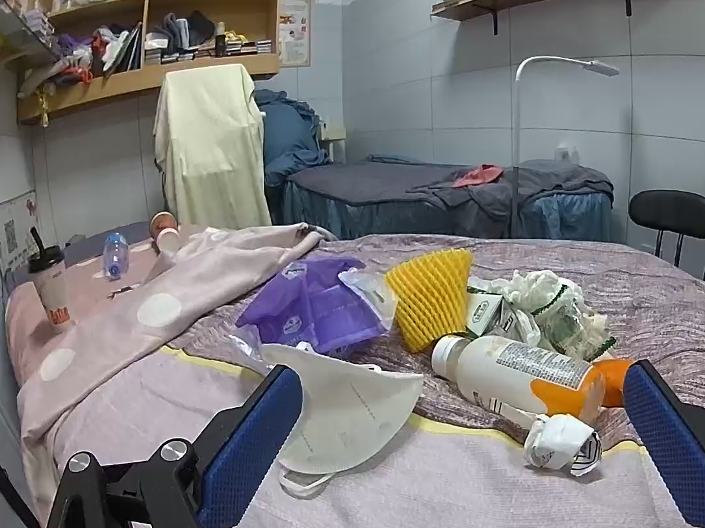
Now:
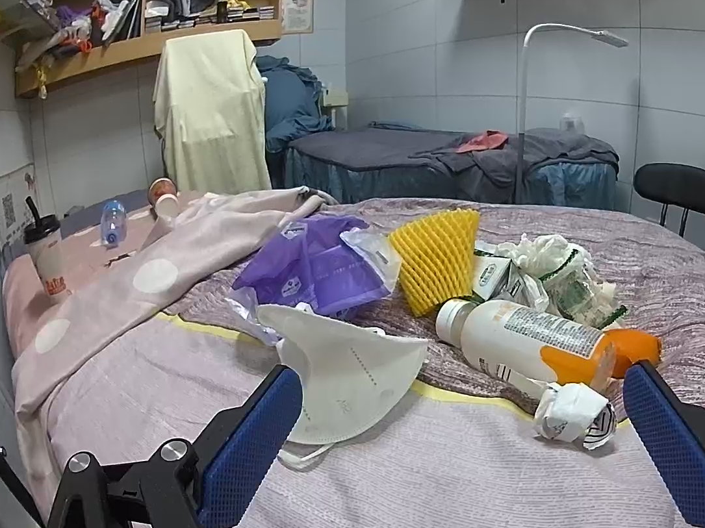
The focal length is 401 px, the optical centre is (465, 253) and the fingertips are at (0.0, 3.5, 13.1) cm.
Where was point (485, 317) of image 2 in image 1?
[478, 353]
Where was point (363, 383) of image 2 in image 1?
[362, 417]
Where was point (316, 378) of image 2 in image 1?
[318, 412]
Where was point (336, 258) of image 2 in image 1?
[335, 297]
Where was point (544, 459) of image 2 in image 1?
[534, 486]
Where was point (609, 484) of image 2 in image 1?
[595, 509]
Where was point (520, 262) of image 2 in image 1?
[512, 297]
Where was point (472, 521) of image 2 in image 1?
out of view
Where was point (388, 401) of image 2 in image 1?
[386, 433]
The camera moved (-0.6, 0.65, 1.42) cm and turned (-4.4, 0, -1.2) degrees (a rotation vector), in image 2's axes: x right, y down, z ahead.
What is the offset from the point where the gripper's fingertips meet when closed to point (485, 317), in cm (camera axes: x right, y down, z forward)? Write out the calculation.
In image 1: (478, 353)
Lens distortion: small
With the camera's turn undone = (478, 353) rotated by (4.4, 0, 1.2) degrees = (476, 321)
Shift in x = 476 − 485 = -9 px, too small to triangulate
Depth ≈ 30.0 cm
Right of the camera = (x − centre x) × depth ÷ focal length = (485 − 465) × 30.0 ÷ 401 = 1.5 cm
Down from the camera = (y − centre y) × depth ÷ focal length = (317 − 253) × 30.0 ÷ 401 = 4.8 cm
From the fingertips = (right, down, depth) − fingertips = (1.5, 4.8, 30.0) − (0.0, 3.5, 13.1) = (1.5, 1.3, 16.9) cm
If I closed now, would that point be between the fingertips? no
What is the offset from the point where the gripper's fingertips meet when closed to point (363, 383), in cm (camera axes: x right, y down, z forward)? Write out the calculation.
In image 1: (362, 417)
Lens distortion: too large to triangulate
Depth ≈ 24.9 cm
Right of the camera ≈ -6.8 cm
Down from the camera ≈ 8.6 cm
From the fingertips = (right, down, depth) − fingertips = (-6.8, 8.6, 24.9) − (0.0, 3.5, 13.1) = (-6.8, 5.1, 11.8) cm
If I closed now, would that point be between the fingertips? no
